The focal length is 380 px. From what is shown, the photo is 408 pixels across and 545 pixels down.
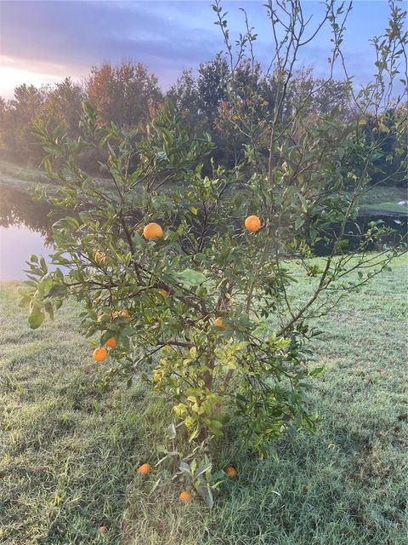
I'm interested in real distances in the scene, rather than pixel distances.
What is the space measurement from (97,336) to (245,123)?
218cm

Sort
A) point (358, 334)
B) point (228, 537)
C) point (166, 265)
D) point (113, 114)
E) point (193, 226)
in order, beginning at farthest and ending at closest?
point (113, 114), point (358, 334), point (193, 226), point (228, 537), point (166, 265)

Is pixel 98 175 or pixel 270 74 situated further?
pixel 98 175

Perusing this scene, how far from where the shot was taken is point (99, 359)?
1.45m

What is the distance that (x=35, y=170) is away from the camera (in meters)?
17.2

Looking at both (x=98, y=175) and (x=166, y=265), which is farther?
(x=98, y=175)

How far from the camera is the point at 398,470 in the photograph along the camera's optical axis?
6.27ft

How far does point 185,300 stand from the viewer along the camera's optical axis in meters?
1.51

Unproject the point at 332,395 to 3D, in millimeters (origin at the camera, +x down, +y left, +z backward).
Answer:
(820, -860, -2520)

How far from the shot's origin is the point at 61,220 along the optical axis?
1.30 meters

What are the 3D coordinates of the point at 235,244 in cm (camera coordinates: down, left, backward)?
(-13, -14, -173)

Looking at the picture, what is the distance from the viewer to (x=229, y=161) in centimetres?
1291

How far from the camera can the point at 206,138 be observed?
1.66 metres

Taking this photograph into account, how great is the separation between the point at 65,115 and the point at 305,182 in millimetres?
18942

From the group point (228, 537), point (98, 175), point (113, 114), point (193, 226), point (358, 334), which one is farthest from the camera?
point (113, 114)

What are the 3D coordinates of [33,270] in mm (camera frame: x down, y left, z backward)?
(-6, 513, -1136)

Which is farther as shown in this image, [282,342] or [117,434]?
[117,434]

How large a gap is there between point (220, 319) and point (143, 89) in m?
20.5

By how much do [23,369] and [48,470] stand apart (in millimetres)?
1028

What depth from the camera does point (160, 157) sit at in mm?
1350

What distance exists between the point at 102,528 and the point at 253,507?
64 cm

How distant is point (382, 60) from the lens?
5.17ft

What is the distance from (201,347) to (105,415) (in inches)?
34.5
